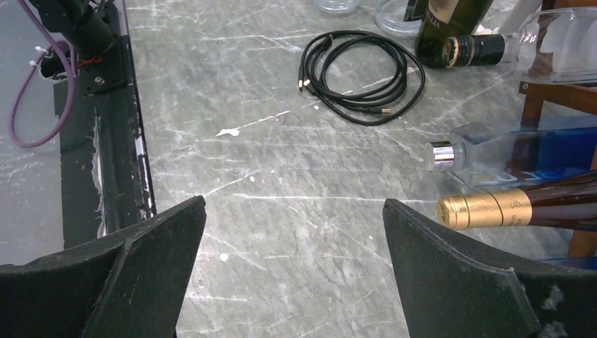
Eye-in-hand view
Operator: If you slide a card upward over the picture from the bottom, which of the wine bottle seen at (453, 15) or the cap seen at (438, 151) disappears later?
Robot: the wine bottle
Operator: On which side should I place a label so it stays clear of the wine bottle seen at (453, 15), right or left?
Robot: left
